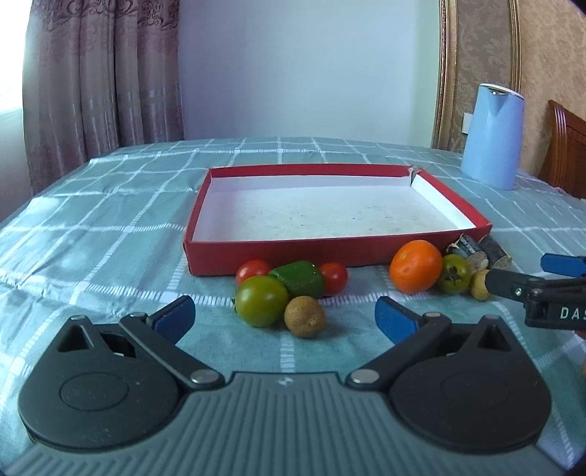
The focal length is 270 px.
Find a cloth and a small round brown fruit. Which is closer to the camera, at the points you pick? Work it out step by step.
Cloth: pixel (94, 246), depth ≈ 24.5 cm
Small round brown fruit: pixel (304, 313), depth ≈ 15.8 cm
Compare the depths: 15.8 < 24.5
Closer to the camera: small round brown fruit
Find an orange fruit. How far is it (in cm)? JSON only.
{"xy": [416, 266], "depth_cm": 19.1}
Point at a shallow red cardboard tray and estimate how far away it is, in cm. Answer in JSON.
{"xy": [347, 214], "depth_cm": 31.9}
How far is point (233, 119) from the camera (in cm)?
123.3
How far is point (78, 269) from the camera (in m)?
0.210
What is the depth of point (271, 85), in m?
1.117
